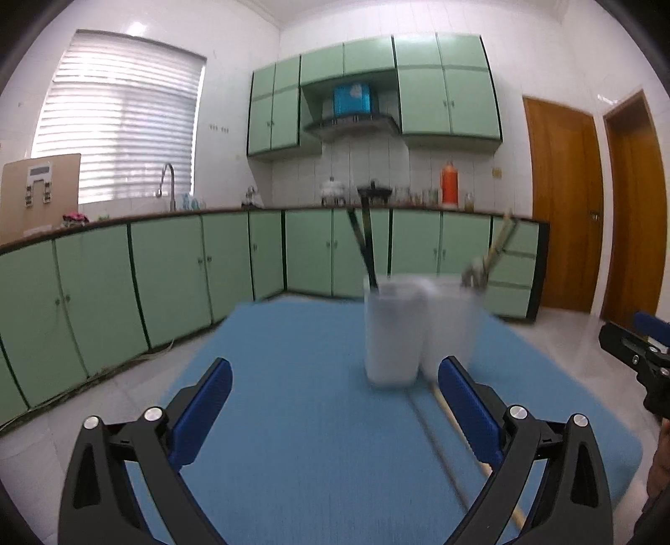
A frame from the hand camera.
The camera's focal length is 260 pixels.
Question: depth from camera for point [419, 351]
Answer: 29.4 centimeters from the camera.

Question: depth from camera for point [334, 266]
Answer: 203.8 centimeters from the camera.

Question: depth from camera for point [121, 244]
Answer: 91.3 centimeters from the camera.

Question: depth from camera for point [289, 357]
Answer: 35.7 centimeters from the camera.

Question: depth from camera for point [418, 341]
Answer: 28.2 centimeters from the camera.

